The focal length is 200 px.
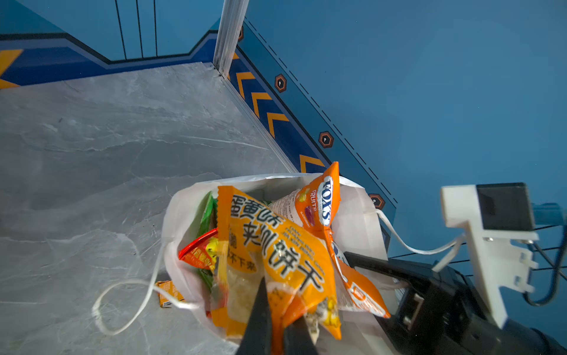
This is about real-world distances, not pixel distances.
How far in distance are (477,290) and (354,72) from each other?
0.397 meters

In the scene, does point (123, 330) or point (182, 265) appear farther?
point (123, 330)

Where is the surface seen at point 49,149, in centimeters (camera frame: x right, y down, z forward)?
(-39.9, -4.0, 34.8)

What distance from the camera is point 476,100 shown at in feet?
1.059

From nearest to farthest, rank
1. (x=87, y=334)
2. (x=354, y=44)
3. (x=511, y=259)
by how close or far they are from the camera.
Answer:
(x=511, y=259)
(x=87, y=334)
(x=354, y=44)

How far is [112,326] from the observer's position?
289 millimetres

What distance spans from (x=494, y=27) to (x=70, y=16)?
693mm

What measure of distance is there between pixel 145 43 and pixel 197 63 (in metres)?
0.144

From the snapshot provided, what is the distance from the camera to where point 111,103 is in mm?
432

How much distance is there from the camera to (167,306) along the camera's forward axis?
0.323 meters

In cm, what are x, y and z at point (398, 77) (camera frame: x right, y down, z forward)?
(23.2, -17.3, 37.8)

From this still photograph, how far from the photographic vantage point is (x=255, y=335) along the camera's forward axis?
0.200 ft

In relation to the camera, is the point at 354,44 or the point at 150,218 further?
the point at 354,44

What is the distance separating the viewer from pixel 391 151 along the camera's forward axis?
44.0 centimetres

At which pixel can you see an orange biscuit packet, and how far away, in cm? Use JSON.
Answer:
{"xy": [276, 245], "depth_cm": 8.6}

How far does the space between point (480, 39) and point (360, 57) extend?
6.92 inches

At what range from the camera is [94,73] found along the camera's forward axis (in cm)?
45.2

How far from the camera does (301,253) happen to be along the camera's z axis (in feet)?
0.282
